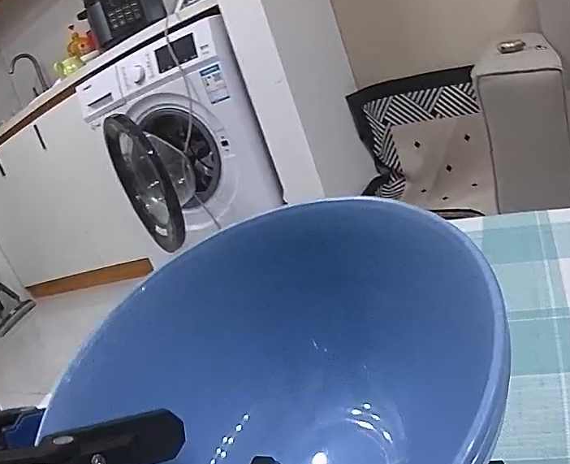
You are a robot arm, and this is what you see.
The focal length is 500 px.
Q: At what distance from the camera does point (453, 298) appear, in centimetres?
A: 15.3 centimetres
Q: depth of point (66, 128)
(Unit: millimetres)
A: 1850 millimetres
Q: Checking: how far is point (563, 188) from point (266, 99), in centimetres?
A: 84.3 centimetres
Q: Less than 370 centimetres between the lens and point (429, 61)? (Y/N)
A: Y
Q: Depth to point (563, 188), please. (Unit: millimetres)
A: 962 millimetres
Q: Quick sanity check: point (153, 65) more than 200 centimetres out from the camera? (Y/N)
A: N
